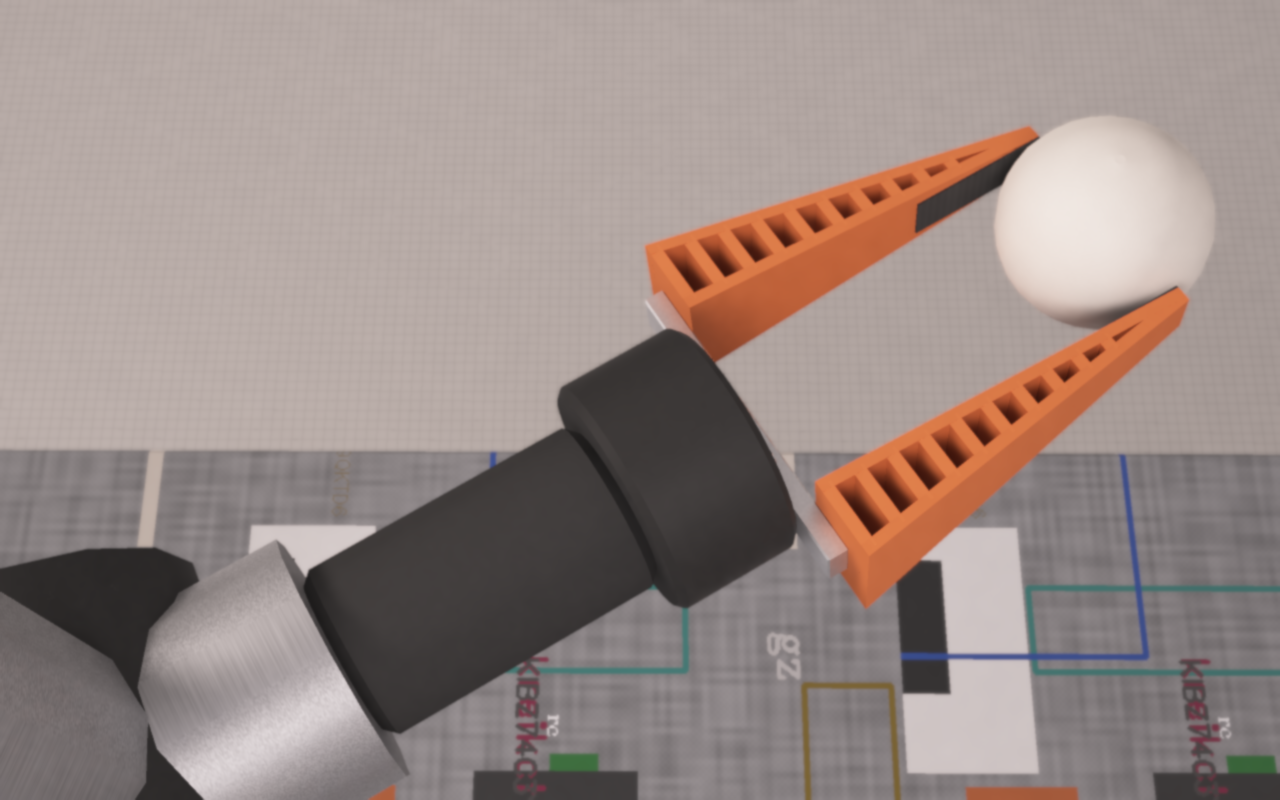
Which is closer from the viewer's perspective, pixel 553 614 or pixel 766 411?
pixel 553 614

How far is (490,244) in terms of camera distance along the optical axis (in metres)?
1.431

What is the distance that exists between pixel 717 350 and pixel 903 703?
266 mm

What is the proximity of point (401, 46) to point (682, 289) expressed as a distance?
1153 millimetres

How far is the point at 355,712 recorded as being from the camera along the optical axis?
368mm

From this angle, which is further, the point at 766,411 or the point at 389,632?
the point at 766,411

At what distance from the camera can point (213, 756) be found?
14.25 inches

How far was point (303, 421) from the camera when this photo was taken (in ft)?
4.484

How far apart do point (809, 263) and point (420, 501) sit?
301 millimetres

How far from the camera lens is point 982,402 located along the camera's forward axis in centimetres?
40.1

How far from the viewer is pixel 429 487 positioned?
0.690m

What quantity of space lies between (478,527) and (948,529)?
0.388 feet

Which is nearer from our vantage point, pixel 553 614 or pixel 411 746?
pixel 553 614

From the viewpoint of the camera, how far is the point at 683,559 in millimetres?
387

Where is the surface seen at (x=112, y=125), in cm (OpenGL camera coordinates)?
(-47.6, 24.8, -147.6)

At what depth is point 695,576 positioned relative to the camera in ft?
1.286

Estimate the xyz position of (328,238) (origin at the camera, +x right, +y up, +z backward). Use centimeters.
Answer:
(-27.3, 14.1, -143.3)
